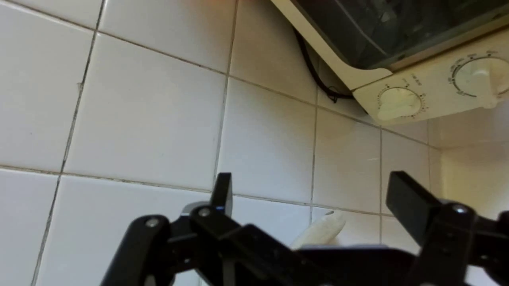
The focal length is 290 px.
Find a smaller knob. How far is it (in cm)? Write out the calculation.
Location: (398, 103)
Edge pixels: (394, 87), (400, 116)
Span in the image = sqrt((400 - 394)^2 + (116 - 87)^2) = 30 px
Physical span: about 3.0 cm
Depth = focal length * physical span / span in the image = 290 * 3.0 / 30 = 29.0 cm
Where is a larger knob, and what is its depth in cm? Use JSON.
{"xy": [481, 78], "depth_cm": 22.7}
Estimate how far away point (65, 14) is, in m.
0.211
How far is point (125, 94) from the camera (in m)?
0.223
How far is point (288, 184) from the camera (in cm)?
29.2
